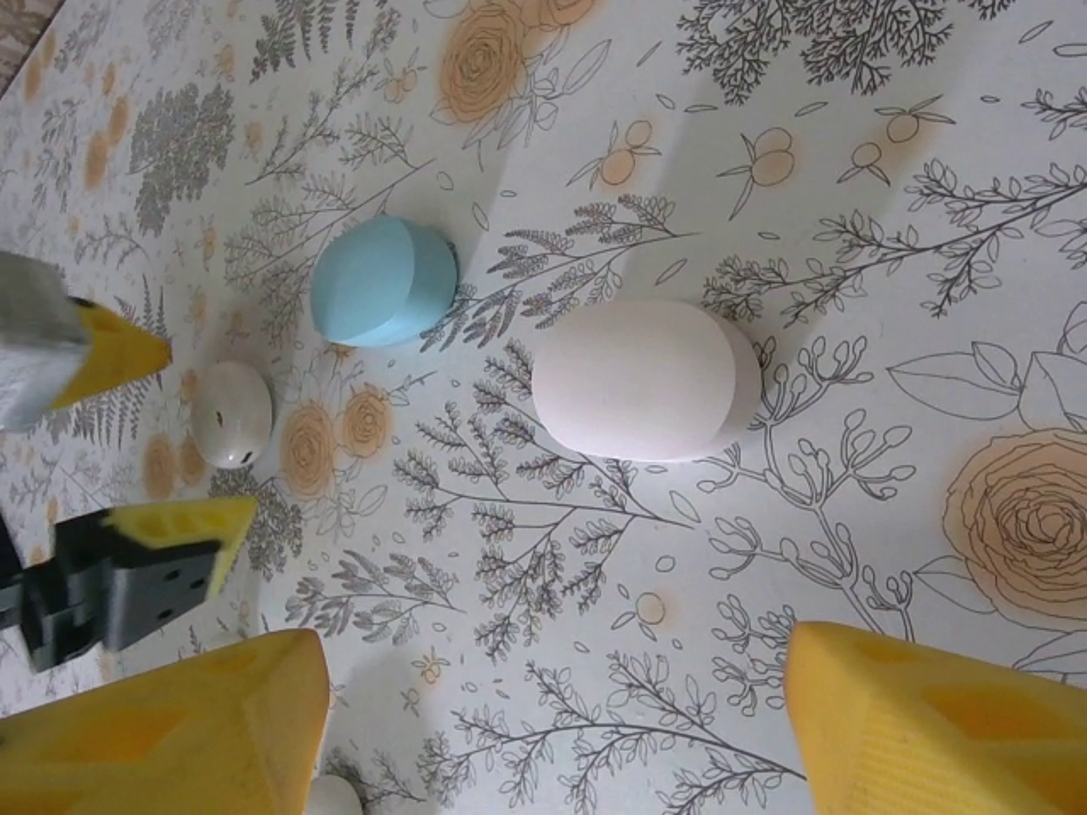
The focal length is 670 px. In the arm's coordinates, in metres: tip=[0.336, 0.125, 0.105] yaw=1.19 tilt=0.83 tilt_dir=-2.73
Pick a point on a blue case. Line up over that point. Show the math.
Blue case: pixel (382, 279)
Where the gripper would land: (779, 577)
Gap right in the image ≈ -0.118 m
Gap up in the image ≈ 0.093 m
Image right, in the arm's axes = (cos(yaw), sin(yaw)) = (cos(1.19), sin(1.19)) = (0.372, 0.928)
Image up, in the arm's axes = (-sin(yaw), cos(yaw)) = (-0.928, 0.372)
Move = gap right × image right + gap up × image up = -0.118 × (0.372, 0.928) + 0.093 × (-0.928, 0.372) = (-0.130, -0.075) m
New position = tip + move = (0.336, 0.125) + (-0.130, -0.075) = (0.206, 0.050) m
Distance to move = √((-0.130)² + (-0.075)²) = 0.150 m
Lined up before moving (within 0.02 m)? 0.150 ≥ 0.02, so no
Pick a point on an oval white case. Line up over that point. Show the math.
Oval white case: pixel (647, 381)
Where the gripper would land: (779, 577)
Gap right in the image ≈ -0.019 m
Gap up in the image ≈ 0.048 m
Image right, in the arm's axes = (cos(yaw), sin(yaw)) = (cos(1.19), sin(1.19)) = (0.372, 0.928)
Image up, in the arm's axes = (-sin(yaw), cos(yaw)) = (-0.928, 0.372)
Move = gap right × image right + gap up × image up = -0.019 × (0.372, 0.928) + 0.048 × (-0.928, 0.372) = (-0.052, 0.000) m
New position = tip + move = (0.336, 0.125) + (-0.052, 0.000) = (0.284, 0.125) m
Distance to move = √((-0.052)² + 0.000²) = 0.052 m
Lined up before moving (within 0.02 m)? 0.052 ≥ 0.02, so no
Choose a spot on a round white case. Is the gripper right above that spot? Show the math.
Round white case: pixel (231, 413)
Where the gripper would land: (779, 577)
Gap right in the image ≈ -0.230 m
Gap up in the image ≈ 0.056 m
Image right, in the arm's axes = (cos(yaw), sin(yaw)) = (cos(1.19), sin(1.19)) = (0.372, 0.928)
Image up, in the arm's axes = (-sin(yaw), cos(yaw)) = (-0.928, 0.372)
Move = gap right × image right + gap up × image up = -0.230 × (0.372, 0.928) + 0.056 × (-0.928, 0.372) = (-0.138, -0.193) m
New position = tip + move = (0.336, 0.125) + (-0.138, -0.193) = (0.198, -0.068) m
Distance to move = √((-0.138)² + (-0.193)²) = 0.237 m
Lined up (within 0.02 m)? 0.237 ≥ 0.02, so no
